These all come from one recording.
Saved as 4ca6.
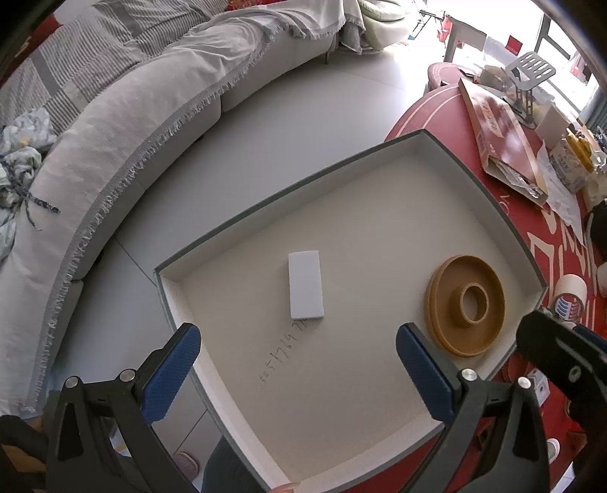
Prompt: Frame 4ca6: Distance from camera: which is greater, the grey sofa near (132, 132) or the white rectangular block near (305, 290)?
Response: grey sofa

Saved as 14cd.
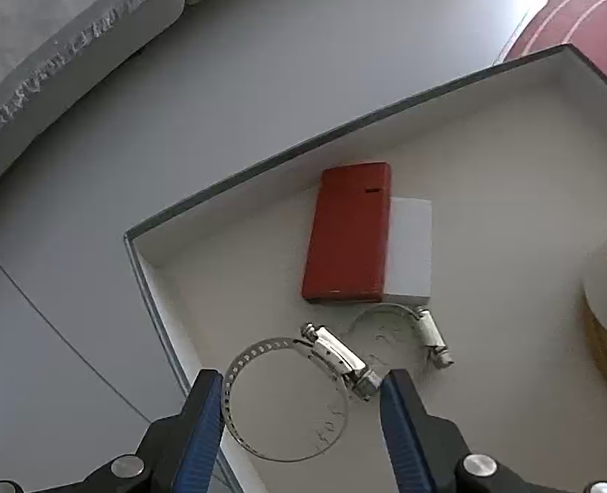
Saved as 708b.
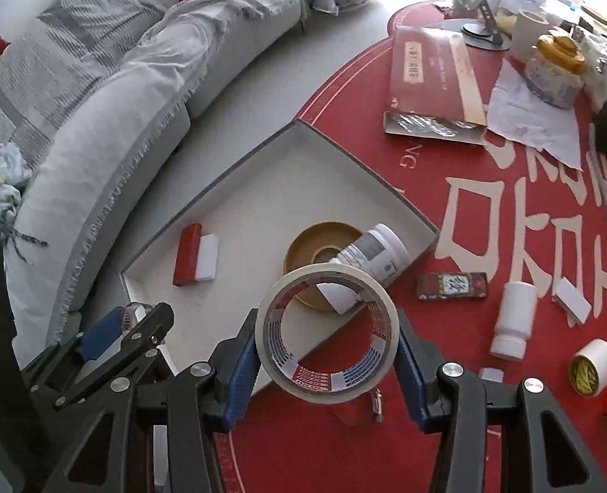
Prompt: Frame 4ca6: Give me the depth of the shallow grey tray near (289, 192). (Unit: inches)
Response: 6.7

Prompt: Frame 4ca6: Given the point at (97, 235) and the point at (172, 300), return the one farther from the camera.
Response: point at (97, 235)

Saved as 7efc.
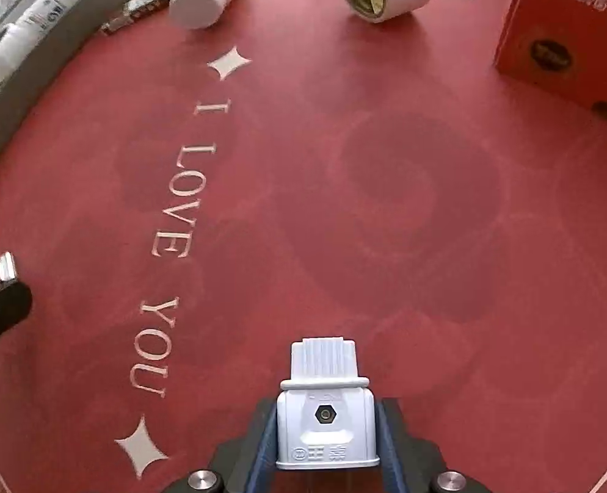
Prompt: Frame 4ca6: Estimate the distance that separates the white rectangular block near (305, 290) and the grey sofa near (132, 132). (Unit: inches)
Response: 24.1

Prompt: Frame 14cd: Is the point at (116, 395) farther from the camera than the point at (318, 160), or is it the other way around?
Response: point at (116, 395)

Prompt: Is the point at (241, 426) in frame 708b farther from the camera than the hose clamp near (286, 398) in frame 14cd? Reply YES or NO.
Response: YES.

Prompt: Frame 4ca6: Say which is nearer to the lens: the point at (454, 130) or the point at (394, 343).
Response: point at (394, 343)

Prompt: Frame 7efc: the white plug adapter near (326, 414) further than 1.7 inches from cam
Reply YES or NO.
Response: YES.

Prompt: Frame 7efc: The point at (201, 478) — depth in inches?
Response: 2.7

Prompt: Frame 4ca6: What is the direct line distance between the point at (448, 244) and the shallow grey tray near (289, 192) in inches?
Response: 5.7

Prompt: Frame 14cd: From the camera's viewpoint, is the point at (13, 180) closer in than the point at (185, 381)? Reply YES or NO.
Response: NO.

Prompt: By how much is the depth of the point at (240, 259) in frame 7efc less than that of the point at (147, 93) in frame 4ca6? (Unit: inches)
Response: 10.4

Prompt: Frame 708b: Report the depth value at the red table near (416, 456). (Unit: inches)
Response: 6.9

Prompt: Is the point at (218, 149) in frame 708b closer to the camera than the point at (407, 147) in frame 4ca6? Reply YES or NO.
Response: NO.

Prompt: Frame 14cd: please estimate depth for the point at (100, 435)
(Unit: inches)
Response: 22.2

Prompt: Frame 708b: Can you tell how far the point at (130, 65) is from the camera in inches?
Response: 24.9

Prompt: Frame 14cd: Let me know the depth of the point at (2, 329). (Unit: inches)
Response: 25.2

